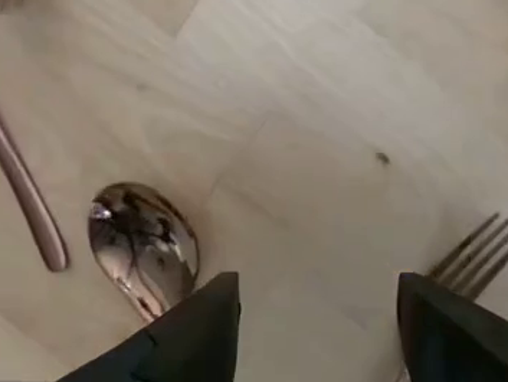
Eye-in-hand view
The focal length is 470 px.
Right now, the fork at pixel x=468, y=268 is 10.2 cm from the gripper tips.
Right now, the slim rose-gold handle at pixel x=42, y=225 is 13.9 cm from the gripper tips.
